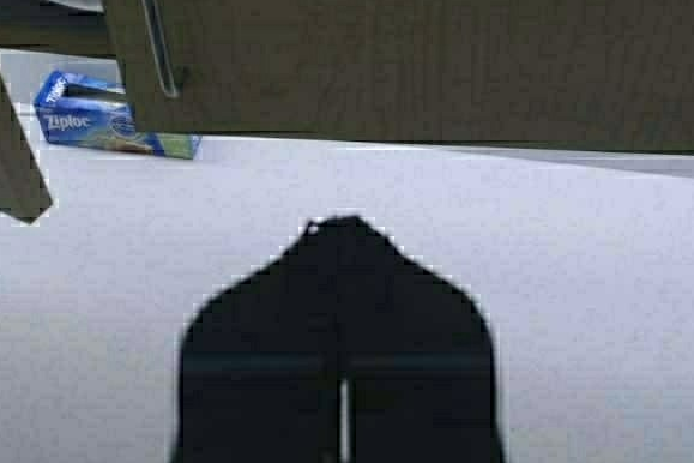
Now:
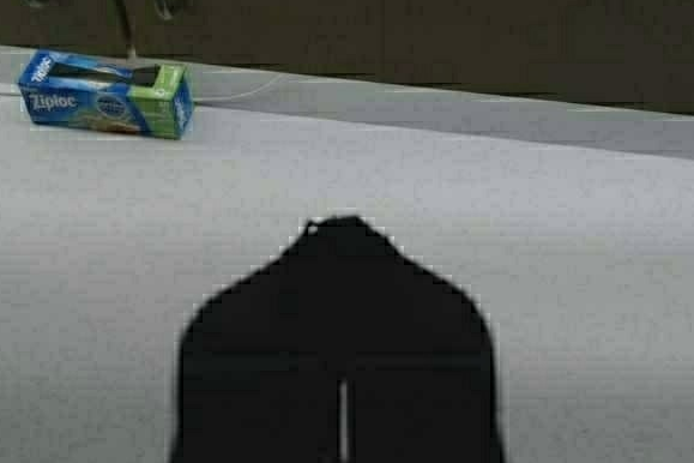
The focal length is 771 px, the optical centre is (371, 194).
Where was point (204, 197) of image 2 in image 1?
[215, 216]
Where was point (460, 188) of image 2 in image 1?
[470, 207]
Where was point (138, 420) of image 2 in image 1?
[148, 439]
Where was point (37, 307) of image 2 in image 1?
[49, 326]
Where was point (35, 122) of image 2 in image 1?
[49, 142]
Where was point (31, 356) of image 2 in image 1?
[43, 375]
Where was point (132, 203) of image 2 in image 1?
[143, 222]
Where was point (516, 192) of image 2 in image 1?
[525, 211]
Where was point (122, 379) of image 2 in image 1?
[133, 398]
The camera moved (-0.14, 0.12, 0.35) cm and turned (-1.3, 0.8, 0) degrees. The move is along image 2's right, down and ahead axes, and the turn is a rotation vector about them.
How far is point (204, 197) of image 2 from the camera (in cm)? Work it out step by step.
Match in image 1: (215, 216)
Lens distortion: small
Without the rotation = (215, 216) rotated by (1.3, -0.8, 0) degrees = (204, 199)
Disparity in y = 199 - 197 = 2 px, too small to triangulate
Estimated depth ≈ 79.8 cm
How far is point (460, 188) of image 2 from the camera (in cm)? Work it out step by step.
Match in image 1: (470, 207)
Lens distortion: small
Without the rotation = (470, 207) rotated by (1.3, -0.8, 0) degrees = (459, 189)
Disparity in x = 459 - 460 = -1 px, too small to triangulate
Estimated depth ≈ 81.2 cm
